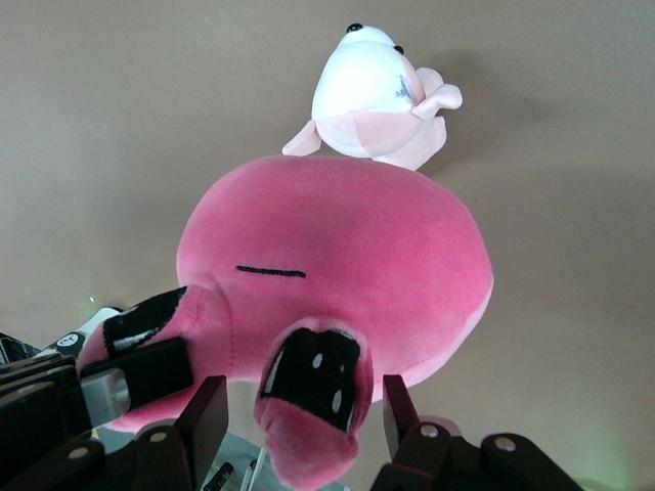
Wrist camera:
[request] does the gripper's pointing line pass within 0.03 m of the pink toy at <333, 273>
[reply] No
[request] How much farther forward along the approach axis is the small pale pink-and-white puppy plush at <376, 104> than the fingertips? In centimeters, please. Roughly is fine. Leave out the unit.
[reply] 18
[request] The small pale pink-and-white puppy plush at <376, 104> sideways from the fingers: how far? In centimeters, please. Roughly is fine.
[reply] right 5
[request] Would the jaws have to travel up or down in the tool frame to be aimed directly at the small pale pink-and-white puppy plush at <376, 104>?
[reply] up
